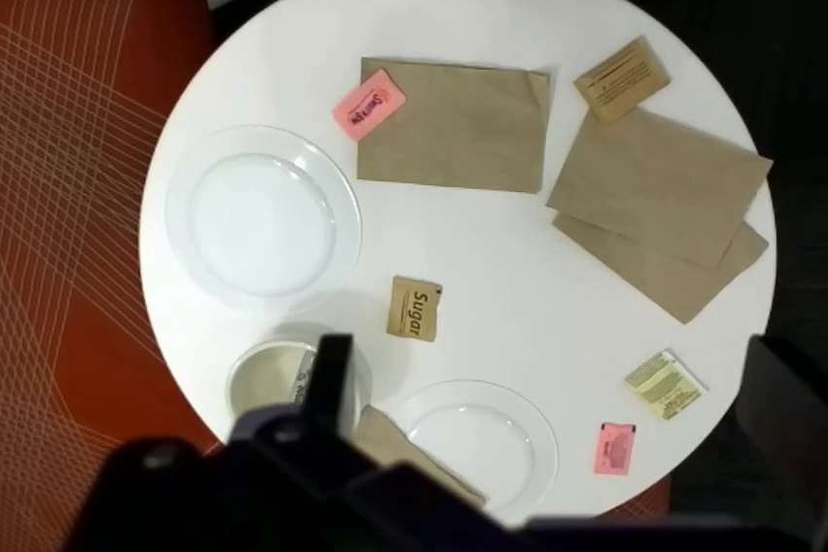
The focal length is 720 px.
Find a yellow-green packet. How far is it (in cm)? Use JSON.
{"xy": [665, 385], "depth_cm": 71.9}
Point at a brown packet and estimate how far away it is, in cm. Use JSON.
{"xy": [622, 81], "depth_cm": 60.5}
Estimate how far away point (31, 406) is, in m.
1.080
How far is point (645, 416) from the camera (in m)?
0.735
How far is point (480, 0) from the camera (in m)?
0.594
